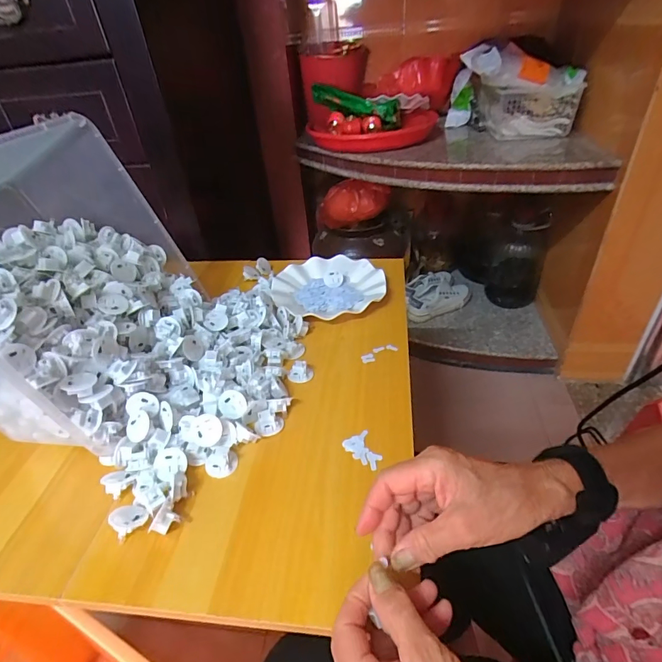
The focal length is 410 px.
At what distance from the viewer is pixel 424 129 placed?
1078mm

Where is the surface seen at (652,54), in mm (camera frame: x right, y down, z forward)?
(712, -613, 913)

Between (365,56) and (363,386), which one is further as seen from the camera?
(365,56)

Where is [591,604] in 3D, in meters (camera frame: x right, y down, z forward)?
(0.199, 0.209, 0.316)

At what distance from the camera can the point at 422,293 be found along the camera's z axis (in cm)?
134.8

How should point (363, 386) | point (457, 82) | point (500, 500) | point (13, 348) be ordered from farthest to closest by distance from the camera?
1. point (457, 82)
2. point (363, 386)
3. point (13, 348)
4. point (500, 500)

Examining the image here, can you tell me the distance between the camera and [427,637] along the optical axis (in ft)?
0.817

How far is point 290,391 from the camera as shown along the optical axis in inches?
20.12

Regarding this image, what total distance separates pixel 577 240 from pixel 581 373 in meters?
0.361

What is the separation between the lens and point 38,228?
0.552 metres

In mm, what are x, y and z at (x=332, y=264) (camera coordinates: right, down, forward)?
(3, -119, 737)

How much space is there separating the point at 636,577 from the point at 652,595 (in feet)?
0.042

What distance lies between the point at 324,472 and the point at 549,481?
0.696ft

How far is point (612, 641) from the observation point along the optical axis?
0.294m

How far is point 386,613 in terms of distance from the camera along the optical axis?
0.268 metres

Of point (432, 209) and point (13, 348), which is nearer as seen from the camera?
point (13, 348)

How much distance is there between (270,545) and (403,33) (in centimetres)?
147.4

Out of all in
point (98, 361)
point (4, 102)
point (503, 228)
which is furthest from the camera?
point (503, 228)

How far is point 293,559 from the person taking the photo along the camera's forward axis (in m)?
0.354

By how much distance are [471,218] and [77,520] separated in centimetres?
132.2

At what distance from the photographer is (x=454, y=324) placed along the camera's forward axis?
1315mm

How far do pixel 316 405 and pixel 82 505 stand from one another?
26.3 cm

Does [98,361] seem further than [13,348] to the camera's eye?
Yes
